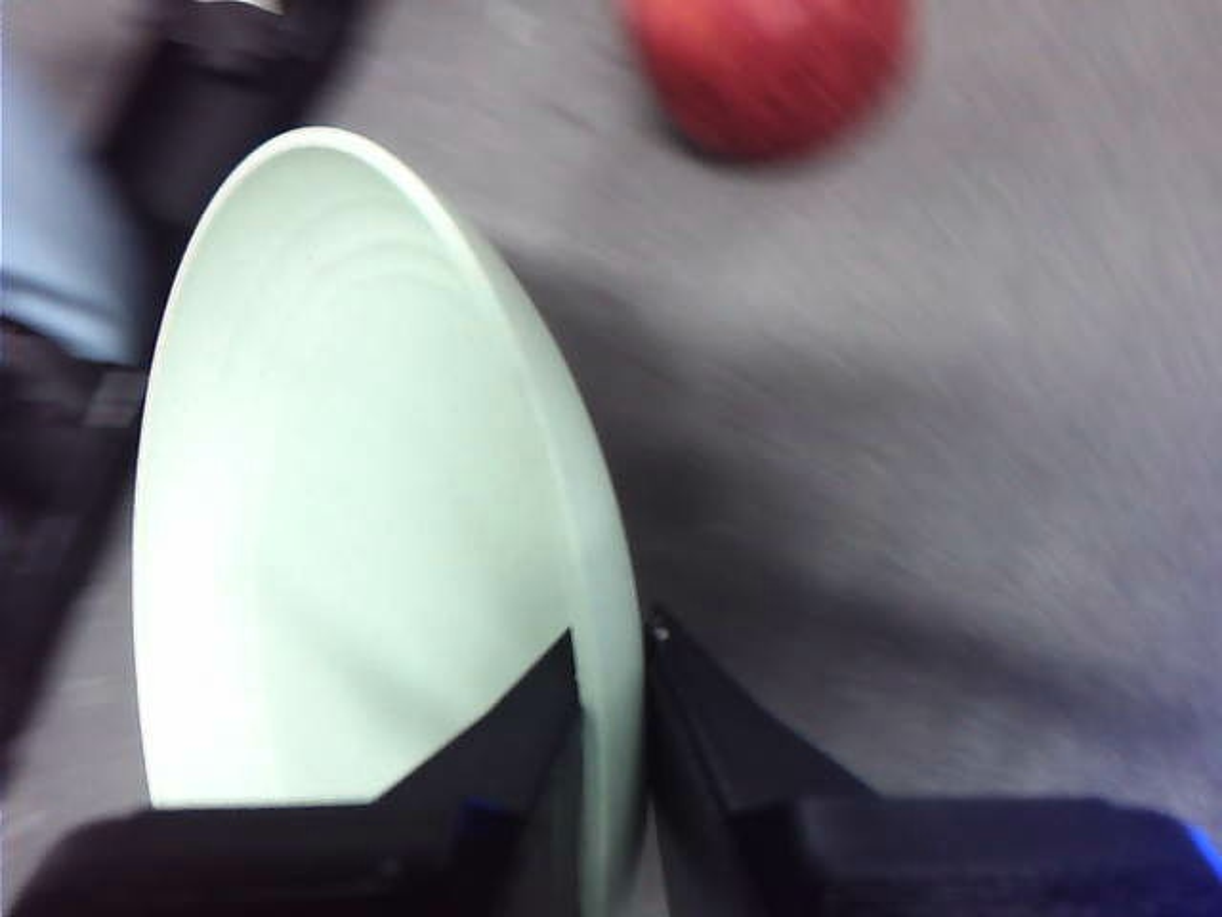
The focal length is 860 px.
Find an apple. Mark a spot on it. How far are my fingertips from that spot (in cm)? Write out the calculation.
Where the fingertips would meet: at (624, 635), depth: about 13.3 cm
Apple: at (757, 77), depth: about 20.6 cm
Ahead = object depth - fingertip depth = 20.6 - 13.3 = 7.3 cm
Right of the fingertips: about 3.1 cm
Down from the fingertips: about -11.8 cm
Total distance = sqrt(ahead^2 + right^2 + down^2) = sqrt(7.3^2 + 3.1^2 + (-11.8)^2) = 14.2 cm
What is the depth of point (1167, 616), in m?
0.178
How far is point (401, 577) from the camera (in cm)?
18.7
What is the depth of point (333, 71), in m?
0.338
